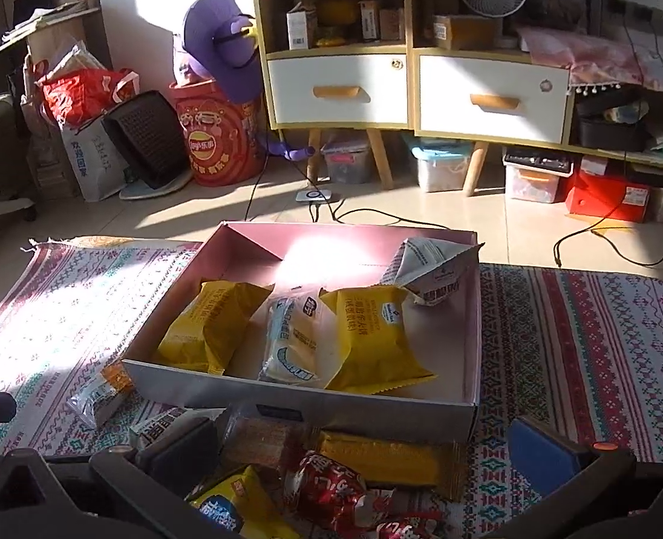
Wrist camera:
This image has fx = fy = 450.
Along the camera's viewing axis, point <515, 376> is 309 millimeters out.
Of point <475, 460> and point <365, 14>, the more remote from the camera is point <365, 14>.
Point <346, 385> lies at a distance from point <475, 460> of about 97 millimeters.
